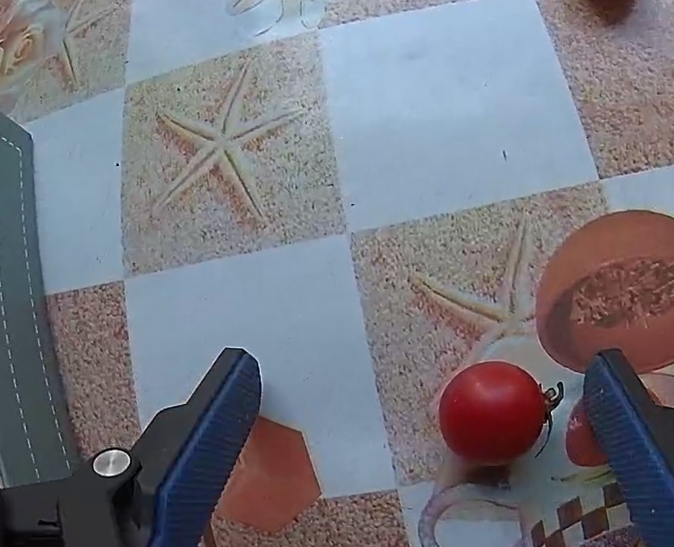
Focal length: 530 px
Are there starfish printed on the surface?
Yes, starfish are printed on some of the sandy squares.
What depth does the camera see the red tomato seen at (492, 413) at? Roughly is fine. Answer in a sentence.
It's 10 cm away.
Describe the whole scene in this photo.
A red tomato with a green stem sits on a surface covered in a checked pattern of white and sandy squares, some printed with starfish. Two black and blue gripper fingers reach in from the bottom, and a grey-green item with pale stitching is at the left edge.
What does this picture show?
It shows a robot gripper's fingers close to a red tomato on a patterned surface.
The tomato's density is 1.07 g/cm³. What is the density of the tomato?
1.07 g/cm³
